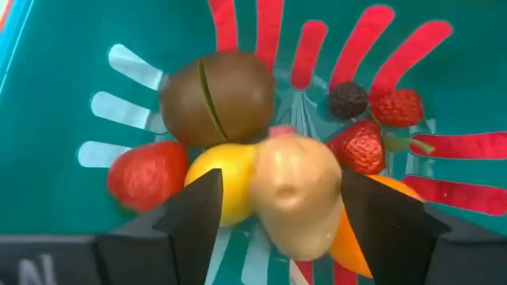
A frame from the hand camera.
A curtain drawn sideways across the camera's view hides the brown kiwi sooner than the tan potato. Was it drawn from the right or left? left
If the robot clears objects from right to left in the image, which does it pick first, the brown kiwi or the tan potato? the tan potato
